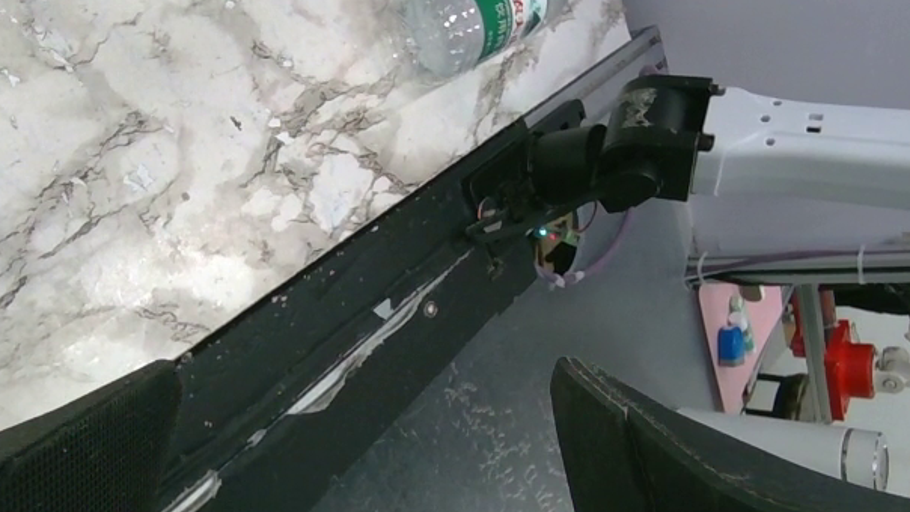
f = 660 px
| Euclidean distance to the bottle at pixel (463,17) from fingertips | 0.327 meters |
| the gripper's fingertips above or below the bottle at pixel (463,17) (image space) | below |
